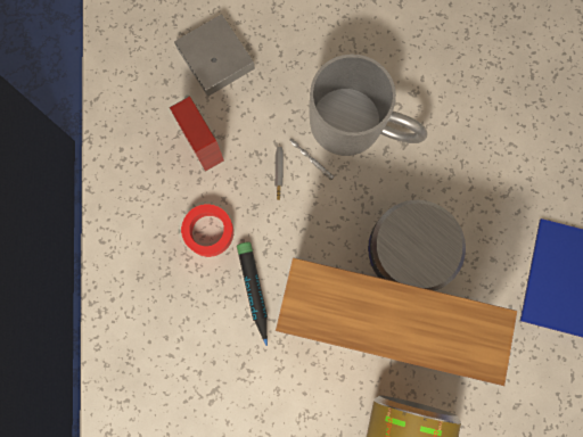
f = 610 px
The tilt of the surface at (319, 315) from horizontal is 0°.
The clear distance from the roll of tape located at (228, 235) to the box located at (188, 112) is 3.6 centimetres.
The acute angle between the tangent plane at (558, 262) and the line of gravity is 90°.
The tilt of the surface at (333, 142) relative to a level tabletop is 88°.
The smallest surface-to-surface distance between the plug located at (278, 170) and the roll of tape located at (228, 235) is 4.8 centimetres.
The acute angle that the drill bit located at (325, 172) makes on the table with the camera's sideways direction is 44°.
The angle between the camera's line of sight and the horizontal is 80°.
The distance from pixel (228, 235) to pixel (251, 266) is 3.6 centimetres.
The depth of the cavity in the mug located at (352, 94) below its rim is 6.7 centimetres.
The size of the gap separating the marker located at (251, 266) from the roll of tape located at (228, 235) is 0.7 centimetres.
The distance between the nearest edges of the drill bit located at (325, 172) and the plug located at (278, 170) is 1.0 centimetres.
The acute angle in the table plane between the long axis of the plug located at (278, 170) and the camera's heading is 0°.
